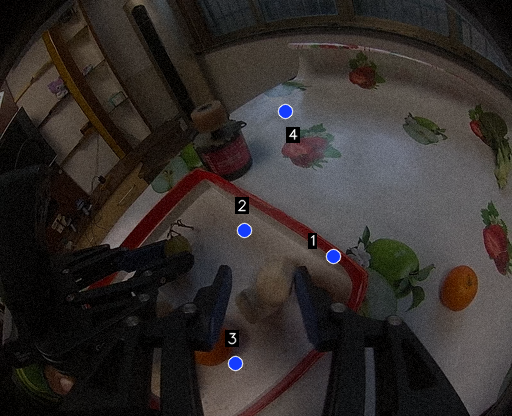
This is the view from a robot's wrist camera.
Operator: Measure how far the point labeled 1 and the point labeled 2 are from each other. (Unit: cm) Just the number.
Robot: 8.7
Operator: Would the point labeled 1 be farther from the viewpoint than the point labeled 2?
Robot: no
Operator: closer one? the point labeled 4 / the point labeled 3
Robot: point labeled 3
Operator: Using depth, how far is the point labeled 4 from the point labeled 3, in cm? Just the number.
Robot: 33.9
